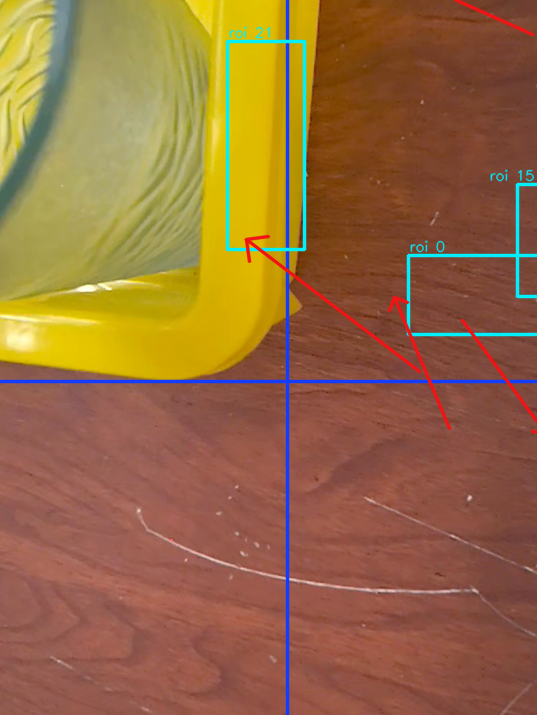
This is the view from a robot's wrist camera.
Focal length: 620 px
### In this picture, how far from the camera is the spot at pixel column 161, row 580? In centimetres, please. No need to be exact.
24 centimetres

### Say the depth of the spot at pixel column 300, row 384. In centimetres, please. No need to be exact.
22 centimetres

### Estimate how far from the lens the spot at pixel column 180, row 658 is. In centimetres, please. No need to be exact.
25 centimetres

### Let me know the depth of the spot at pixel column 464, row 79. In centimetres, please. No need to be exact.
19 centimetres

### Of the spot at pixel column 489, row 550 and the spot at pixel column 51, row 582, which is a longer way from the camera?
The spot at pixel column 51, row 582

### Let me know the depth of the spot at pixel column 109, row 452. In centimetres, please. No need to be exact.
24 centimetres

